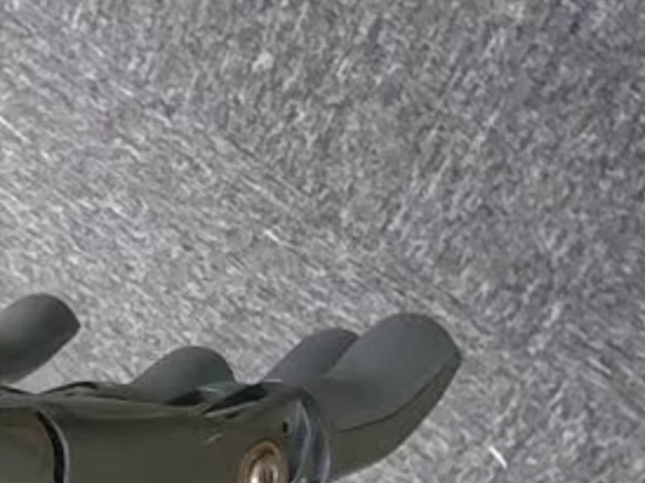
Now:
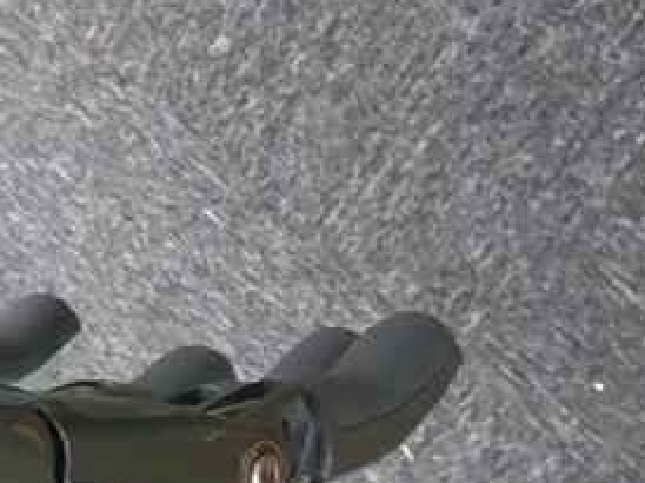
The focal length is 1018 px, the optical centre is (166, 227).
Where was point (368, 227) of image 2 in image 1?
[434, 229]
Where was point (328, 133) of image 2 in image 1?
[382, 137]
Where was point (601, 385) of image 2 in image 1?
out of view
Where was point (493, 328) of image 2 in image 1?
[576, 319]
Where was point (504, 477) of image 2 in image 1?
[605, 474]
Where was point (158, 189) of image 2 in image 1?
[216, 215]
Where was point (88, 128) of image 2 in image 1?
[138, 161]
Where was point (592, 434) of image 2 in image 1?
out of view
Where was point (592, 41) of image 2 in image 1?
out of view
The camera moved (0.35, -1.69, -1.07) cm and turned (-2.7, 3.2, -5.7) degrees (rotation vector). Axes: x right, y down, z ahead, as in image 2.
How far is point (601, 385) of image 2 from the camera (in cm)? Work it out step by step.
Same point in image 1: out of view, so can't triangulate
Depth: about 67.9 cm
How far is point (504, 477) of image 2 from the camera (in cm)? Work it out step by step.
Same point in image 1: (605, 474)
Lens distortion: small
Corrected for the turn = (605, 474) rotated by (2.7, -3.2, 5.7) degrees = (512, 457)
Disparity in y = 457 - 477 = -20 px
Pixels from centre = 457 - 227 = 230 px
Depth = (focal length * move down - pixels from centre * move ahead) / disparity = (1018 * (-1.69) - 230 * (-1.07)) / (-20) = (-1720.42 - (-246.1)) / (-20) = -1474.32 / (-20) = 73.7 cm
